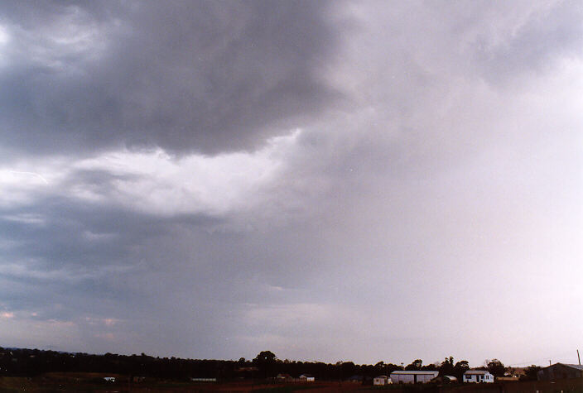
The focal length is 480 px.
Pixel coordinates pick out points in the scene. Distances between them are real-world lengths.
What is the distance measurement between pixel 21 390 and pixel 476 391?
42584mm

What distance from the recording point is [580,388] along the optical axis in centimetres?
5422

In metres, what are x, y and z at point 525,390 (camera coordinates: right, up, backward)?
(23.36, -19.43, -47.91)

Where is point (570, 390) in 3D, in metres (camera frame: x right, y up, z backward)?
(29.38, -20.52, -50.59)

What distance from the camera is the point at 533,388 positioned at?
48.8m

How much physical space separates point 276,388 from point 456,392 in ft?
122

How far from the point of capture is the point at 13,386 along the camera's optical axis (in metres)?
51.7

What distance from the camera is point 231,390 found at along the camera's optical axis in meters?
50.1

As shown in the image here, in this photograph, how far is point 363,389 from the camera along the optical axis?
4728 centimetres

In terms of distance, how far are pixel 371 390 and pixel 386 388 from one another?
6917 mm

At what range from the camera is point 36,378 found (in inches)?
3115

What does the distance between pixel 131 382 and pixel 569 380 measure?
61769 millimetres

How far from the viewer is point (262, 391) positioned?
200 ft

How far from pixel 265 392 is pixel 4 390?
2935 centimetres

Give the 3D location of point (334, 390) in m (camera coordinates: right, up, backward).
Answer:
(4.45, -20.32, -50.09)

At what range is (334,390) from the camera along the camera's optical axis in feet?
164

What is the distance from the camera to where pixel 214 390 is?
48844 millimetres

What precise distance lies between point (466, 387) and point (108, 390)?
36.1 meters
